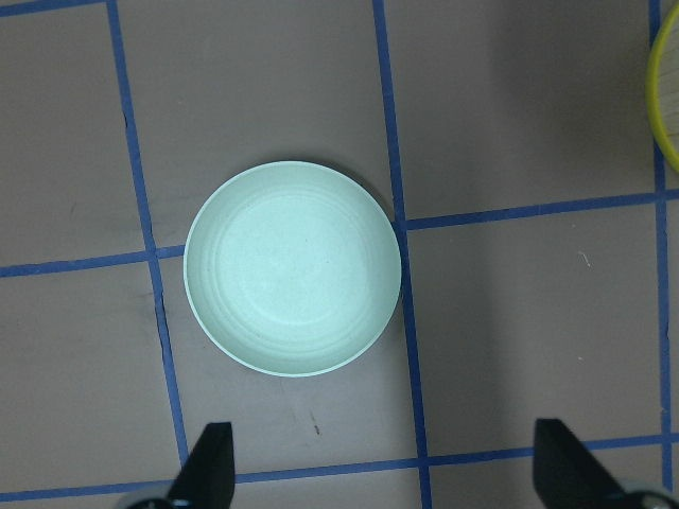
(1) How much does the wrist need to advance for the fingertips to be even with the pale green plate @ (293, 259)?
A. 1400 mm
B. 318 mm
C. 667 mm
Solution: B.
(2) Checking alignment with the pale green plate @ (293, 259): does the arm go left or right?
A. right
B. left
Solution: B.
